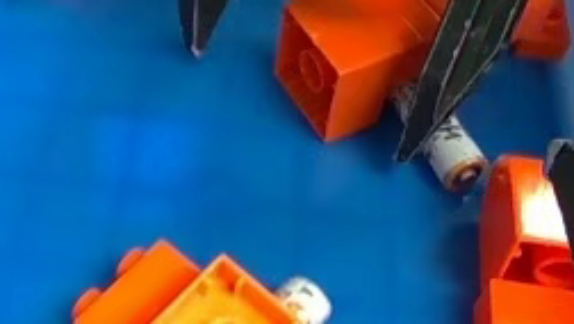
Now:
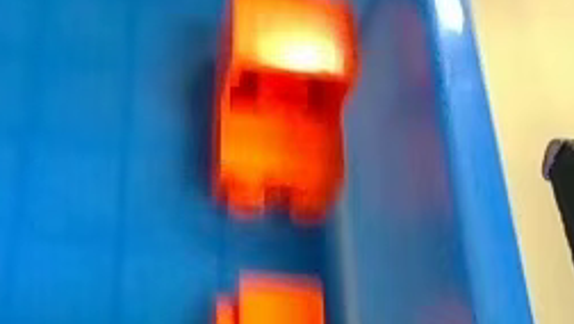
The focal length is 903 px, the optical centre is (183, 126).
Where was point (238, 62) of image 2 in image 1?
[517, 234]
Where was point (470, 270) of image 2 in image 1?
out of view
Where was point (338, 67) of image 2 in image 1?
out of view
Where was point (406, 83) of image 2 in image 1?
out of view
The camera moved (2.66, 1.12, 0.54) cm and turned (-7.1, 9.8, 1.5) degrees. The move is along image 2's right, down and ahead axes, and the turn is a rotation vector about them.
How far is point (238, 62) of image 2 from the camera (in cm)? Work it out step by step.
In image 1: (517, 234)
Lens distortion: small
With the camera's turn undone = (517, 234) rotated by (7.1, -9.8, -1.5) degrees = (350, 113)
Parallax in x = 350 - 238 = 112 px
Pixels from centre = 350 - 183 = 167 px
Depth = (focal length * move right - pixels from centre * move ahead) / parallax = (903 * 2.66 - 167 * 0.54) / 112 = (2401.98 - 90.18) / 112 = 2311.8 / 112 = 20.6 cm
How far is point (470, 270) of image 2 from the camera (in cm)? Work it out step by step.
In image 1: out of view, so can't triangulate
Depth ~ 15.1 cm
